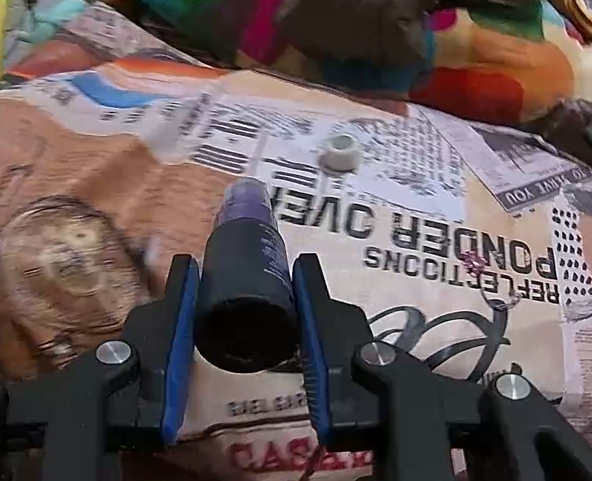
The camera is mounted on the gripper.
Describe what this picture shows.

A black gripper with blue-edged fingers holds a small dark bottle-like object with a purplish end above a fabric printed with newspaper-style text, with a small white object lying on it and colorful cloth in the background.

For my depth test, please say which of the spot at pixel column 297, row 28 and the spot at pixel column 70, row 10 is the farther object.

the spot at pixel column 70, row 10

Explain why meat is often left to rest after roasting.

Resting lets the juices settle back through the meat so it stays moist when sliced.

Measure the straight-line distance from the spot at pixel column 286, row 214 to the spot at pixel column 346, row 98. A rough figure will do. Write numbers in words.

two hundred seven millimetres

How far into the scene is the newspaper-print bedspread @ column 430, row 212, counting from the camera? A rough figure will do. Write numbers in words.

four hundred forty-nine millimetres

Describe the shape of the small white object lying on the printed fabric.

It is short and round, like a small cylinder.

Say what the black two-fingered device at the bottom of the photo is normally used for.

Gripping and picking up objects

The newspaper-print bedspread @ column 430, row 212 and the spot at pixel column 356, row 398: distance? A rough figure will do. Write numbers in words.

three hundred ninety-seven millimetres

